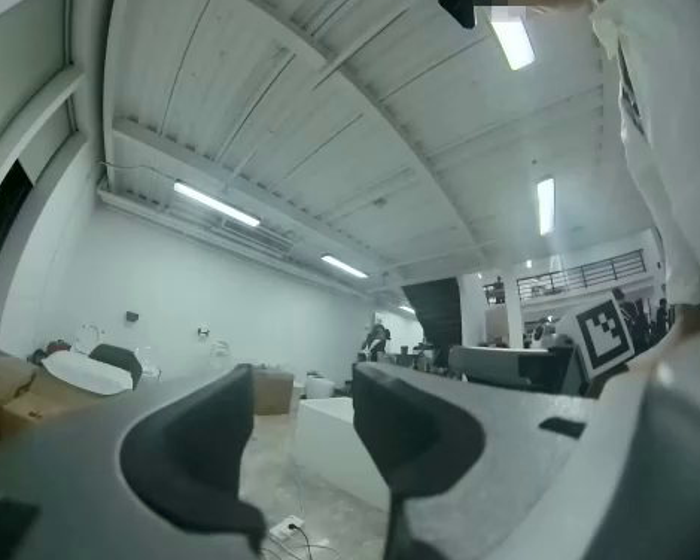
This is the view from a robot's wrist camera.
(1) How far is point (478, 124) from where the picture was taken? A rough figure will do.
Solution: It's 168 centimetres away.
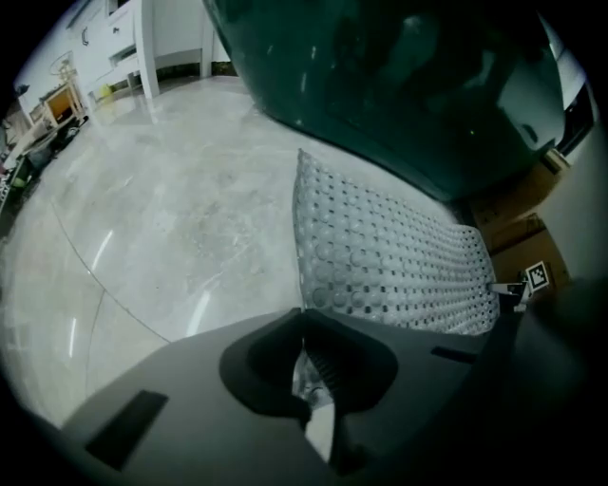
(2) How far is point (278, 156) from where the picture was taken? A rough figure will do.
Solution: It's 24 centimetres away.
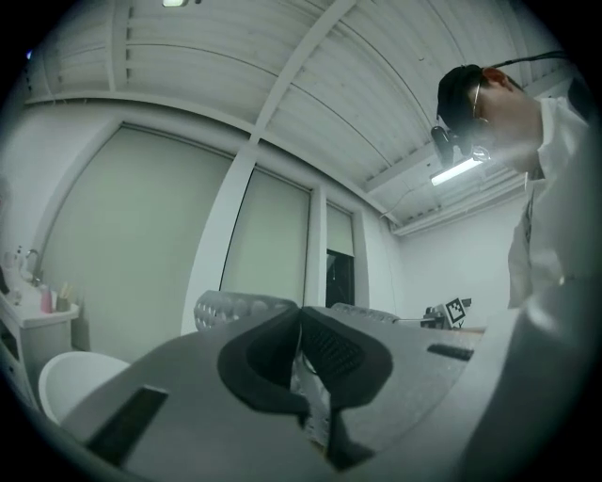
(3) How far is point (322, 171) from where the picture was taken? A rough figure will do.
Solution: It's 206 centimetres away.
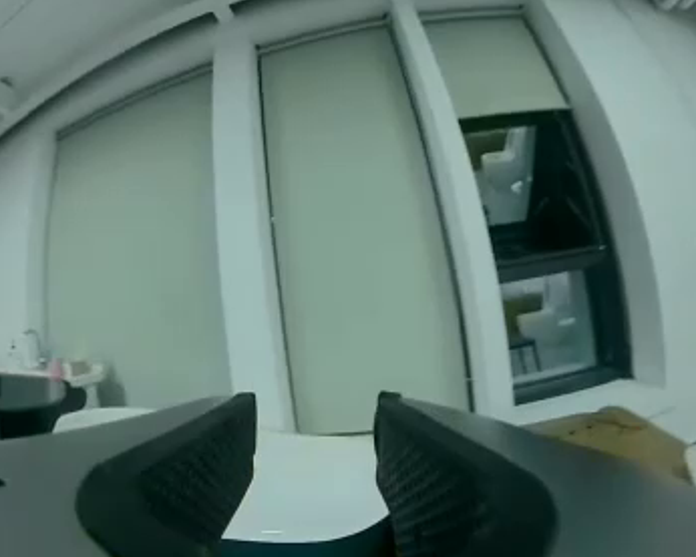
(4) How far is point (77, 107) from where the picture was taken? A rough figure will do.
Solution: It's 146 centimetres away.
